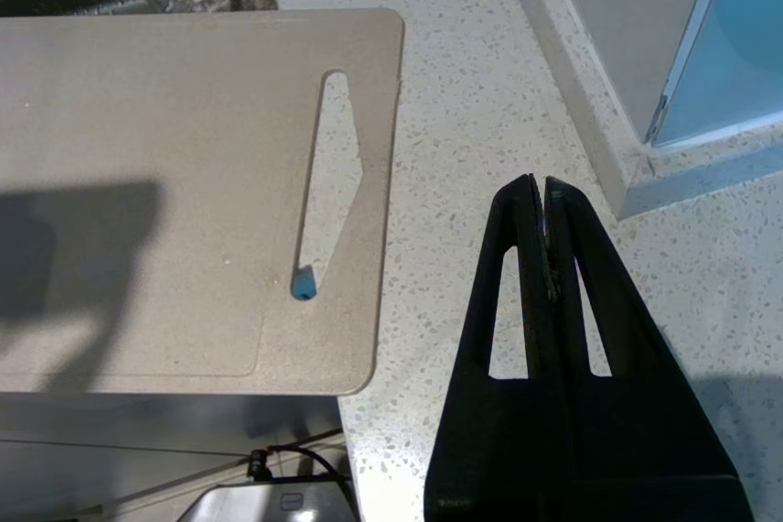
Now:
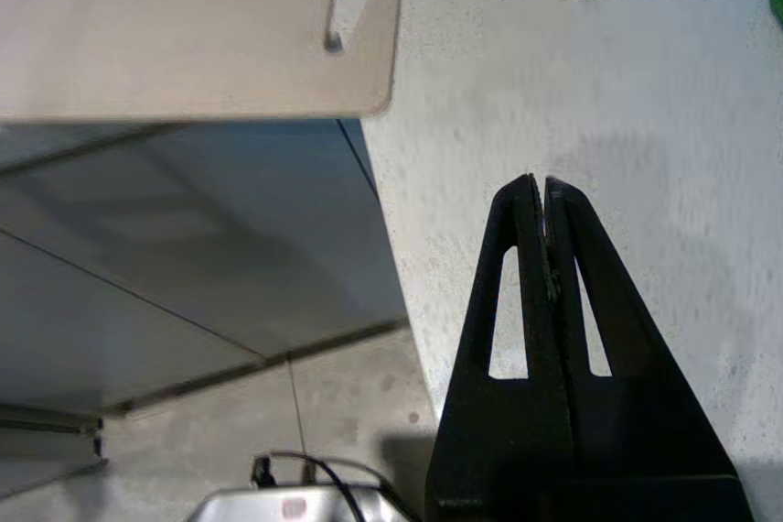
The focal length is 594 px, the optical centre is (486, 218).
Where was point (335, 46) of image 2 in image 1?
[306, 288]
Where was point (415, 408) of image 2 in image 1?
hidden
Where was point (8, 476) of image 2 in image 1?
out of view
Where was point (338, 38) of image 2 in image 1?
[310, 274]
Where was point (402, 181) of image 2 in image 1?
[389, 495]
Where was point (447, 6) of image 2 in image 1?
[446, 230]
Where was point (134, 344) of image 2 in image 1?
[101, 474]
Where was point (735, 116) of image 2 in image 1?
out of view
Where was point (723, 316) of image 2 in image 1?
out of view
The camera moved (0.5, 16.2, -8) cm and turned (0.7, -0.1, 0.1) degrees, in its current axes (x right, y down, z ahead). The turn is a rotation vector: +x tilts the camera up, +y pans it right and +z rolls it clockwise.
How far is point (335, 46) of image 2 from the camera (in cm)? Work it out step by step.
In image 1: (306, 288)
Lens distortion: small
With the camera's turn undone = (306, 288) rotated by (-0.7, 0.1, -0.1) degrees = (307, 296)
Shift in y = 296 − 46 = 250 px
Pixels from centre = 296 − 218 = 78 px
Depth = (focal length × move down − pixels from centre × move ahead) / shift = (594 × 16.2 − 78 × (-8)) / 250 = (9622.8 − (-624)) / 250 = 10246.8 / 250 = 41.0 cm
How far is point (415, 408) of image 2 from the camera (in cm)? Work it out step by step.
In image 1: hidden, so can't triangulate
Depth ≈ 112.2 cm
